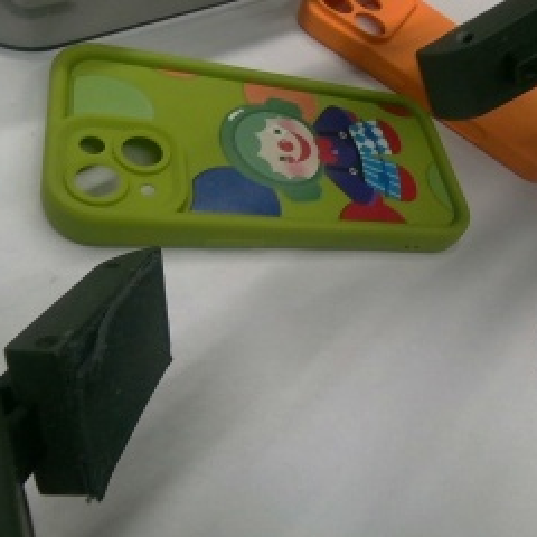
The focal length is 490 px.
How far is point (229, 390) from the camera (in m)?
0.139
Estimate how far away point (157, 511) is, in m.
0.118
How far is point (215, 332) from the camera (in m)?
0.146
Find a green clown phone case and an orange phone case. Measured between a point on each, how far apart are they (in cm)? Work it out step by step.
Green clown phone case: pixel (209, 153), depth ≈ 16.5 cm
Orange phone case: pixel (374, 30), depth ≈ 23.9 cm
Gap across the image ≈ 10.3 cm
Depth gap = 23.9 − 16.5 = 7.4 cm
Total distance = √(gap across the image² + depth gap²) = √(10.3² + 7.4²) = 12.7 cm
